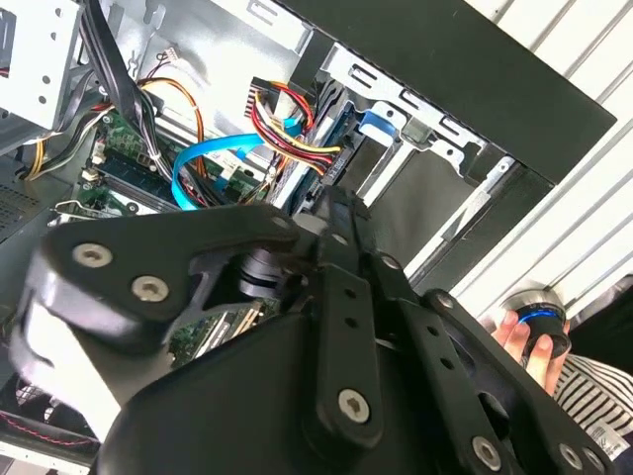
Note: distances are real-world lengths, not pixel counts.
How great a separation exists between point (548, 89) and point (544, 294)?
34.0 centimetres

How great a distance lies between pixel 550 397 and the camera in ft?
0.31

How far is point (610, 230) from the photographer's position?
395 mm

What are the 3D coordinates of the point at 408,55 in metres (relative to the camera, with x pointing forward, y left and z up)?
(0.154, -0.037, 0.071)

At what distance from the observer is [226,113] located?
0.34 m

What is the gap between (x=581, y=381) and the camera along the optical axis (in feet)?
2.20

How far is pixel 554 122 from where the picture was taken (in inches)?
6.55

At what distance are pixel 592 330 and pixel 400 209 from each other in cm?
60.0

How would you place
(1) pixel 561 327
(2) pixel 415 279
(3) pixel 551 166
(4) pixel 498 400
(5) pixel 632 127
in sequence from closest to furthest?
(4) pixel 498 400
(3) pixel 551 166
(2) pixel 415 279
(5) pixel 632 127
(1) pixel 561 327

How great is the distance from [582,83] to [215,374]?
0.38m

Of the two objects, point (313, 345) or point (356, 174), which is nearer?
point (313, 345)

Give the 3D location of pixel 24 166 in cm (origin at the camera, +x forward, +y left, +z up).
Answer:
(35.3, 26.4, 6.3)

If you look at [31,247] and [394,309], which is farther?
[31,247]

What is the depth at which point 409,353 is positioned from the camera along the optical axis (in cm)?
8.8

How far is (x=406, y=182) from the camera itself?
333mm

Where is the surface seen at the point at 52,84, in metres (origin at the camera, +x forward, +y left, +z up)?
(0.175, 0.118, 0.068)

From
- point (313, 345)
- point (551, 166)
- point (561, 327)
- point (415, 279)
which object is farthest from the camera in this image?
point (561, 327)

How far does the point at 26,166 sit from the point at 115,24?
0.608ft

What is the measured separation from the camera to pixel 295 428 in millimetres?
62

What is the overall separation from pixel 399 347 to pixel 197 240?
0.174 feet

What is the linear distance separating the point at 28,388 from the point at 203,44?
1.092 feet

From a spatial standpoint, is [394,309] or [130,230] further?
[394,309]

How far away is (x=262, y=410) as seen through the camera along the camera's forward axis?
6.2 centimetres
